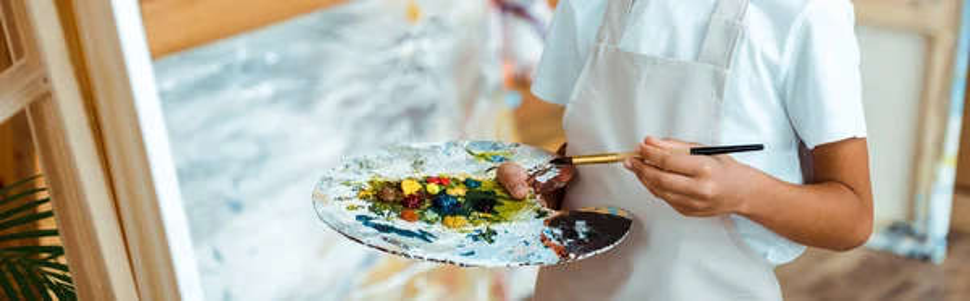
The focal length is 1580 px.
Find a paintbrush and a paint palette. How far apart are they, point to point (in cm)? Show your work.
Paintbrush: at (637, 156), depth ≈ 158.6 cm
Paint palette: at (469, 238), depth ≈ 161.0 cm
Difference across the image ≈ 18.9 cm
Depth difference = 161.0 - 158.6 = 2.4 cm
Distance = √(difference across the image² + depth difference²) = √(18.9² + 2.4²) = 19.1 cm
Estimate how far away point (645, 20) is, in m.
1.703
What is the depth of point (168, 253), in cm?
149.9
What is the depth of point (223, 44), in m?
2.389
